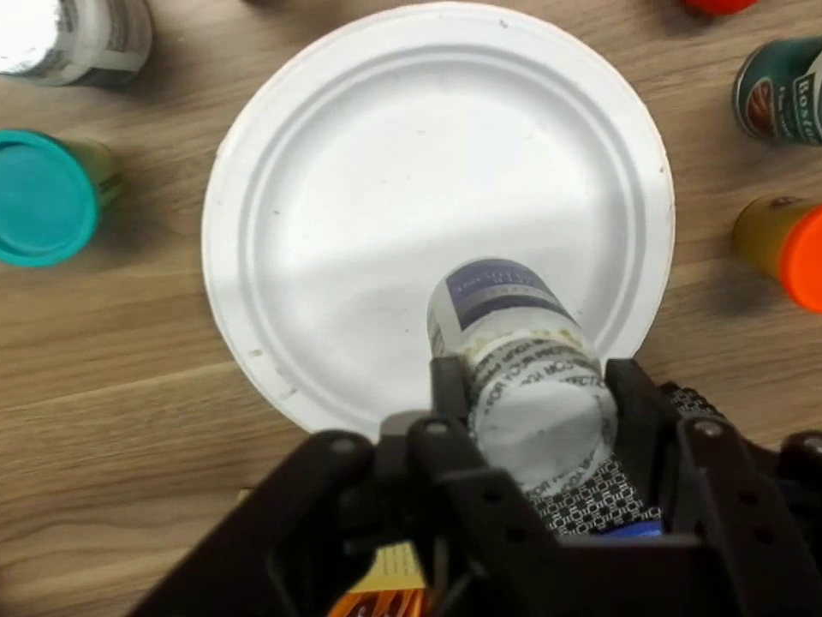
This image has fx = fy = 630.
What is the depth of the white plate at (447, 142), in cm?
28.1
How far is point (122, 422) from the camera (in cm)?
32.7
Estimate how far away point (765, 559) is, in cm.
8.2
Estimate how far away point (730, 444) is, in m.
0.120
